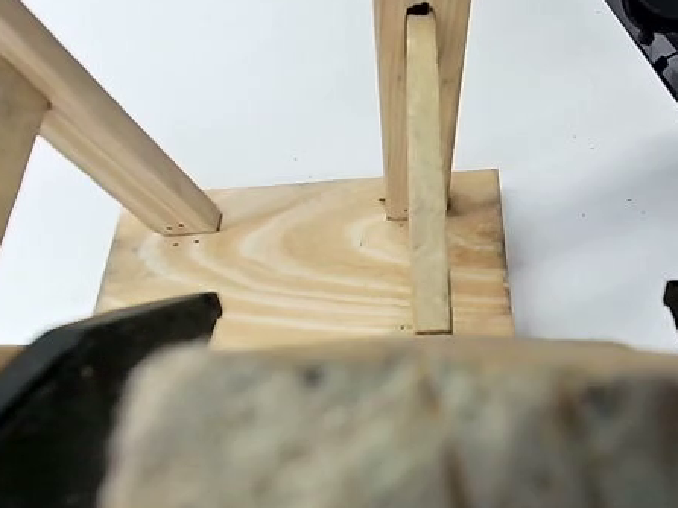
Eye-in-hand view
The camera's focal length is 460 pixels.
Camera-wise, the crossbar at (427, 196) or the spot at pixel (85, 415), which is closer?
The spot at pixel (85, 415).

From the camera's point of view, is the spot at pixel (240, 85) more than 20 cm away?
Yes.

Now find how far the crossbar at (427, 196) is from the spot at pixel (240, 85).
26.6 cm.

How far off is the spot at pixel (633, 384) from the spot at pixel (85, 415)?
6.8 cm.

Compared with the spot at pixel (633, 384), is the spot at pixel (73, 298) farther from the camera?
Yes.

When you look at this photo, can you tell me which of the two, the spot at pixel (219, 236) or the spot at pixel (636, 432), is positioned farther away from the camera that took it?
The spot at pixel (219, 236).

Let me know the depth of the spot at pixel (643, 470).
3.9 cm.

